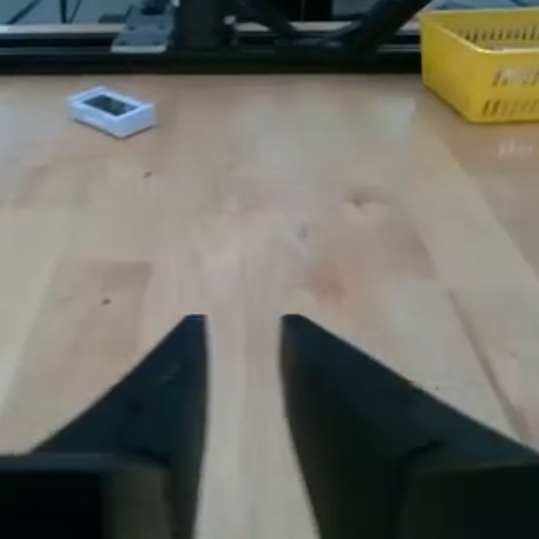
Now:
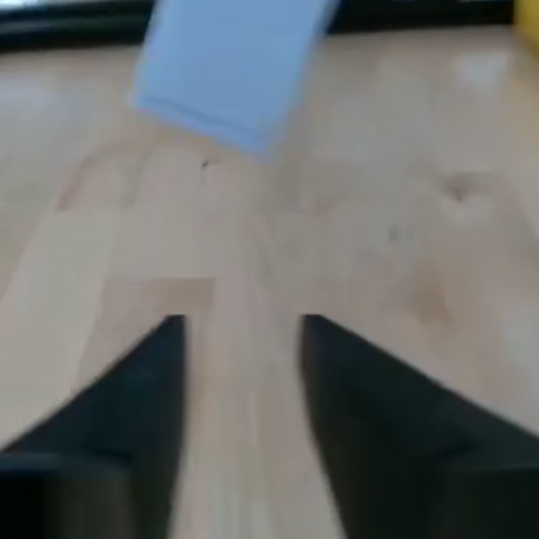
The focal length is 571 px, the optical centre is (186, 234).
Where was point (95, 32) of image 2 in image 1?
[53, 61]
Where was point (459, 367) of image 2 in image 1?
[347, 331]
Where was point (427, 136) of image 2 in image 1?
[339, 157]
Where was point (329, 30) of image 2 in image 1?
[264, 70]
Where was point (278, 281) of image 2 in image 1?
[204, 266]
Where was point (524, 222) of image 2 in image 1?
[410, 225]
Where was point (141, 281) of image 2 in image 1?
[86, 265]
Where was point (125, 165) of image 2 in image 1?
[76, 173]
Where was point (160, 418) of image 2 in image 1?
on the gripper
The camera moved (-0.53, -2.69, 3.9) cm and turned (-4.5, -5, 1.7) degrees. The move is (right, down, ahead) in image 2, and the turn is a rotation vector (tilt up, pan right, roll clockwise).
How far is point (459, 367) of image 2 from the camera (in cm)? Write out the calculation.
Match in image 1: (347, 331)
Lens distortion: small
Corrected for the turn = (347, 331) rotated by (4.5, 5, -1.7) degrees = (403, 282)
Shift in y = 282 - 367 = -85 px
Pixels from centre = 282 - 234 = 48 px
Depth = (focal length * move down - pixels from centre * move ahead) / shift = (571 * (-2.69) - 48 * 3.9) / (-85) = (-1535.99 - 187.2) / (-85) = -1723.19 / (-85) = 20.3 cm
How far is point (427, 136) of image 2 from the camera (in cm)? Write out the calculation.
Match in image 1: (339, 157)
Lens distortion: small
Corrected for the turn = (339, 157) rotated by (4.5, 5, -1.7) degrees = (393, 102)
Shift in x = 393 - 427 = -34 px
Pixels from centre = 393 - 186 = 207 px
Depth = (focal length * move right - pixels from centre * move ahead) / shift = (571 * (-0.53) - 207 * 3.9) / (-34) = (-302.63 - 807.3) / (-34) = -1109.93 / (-34) = 32.6 cm
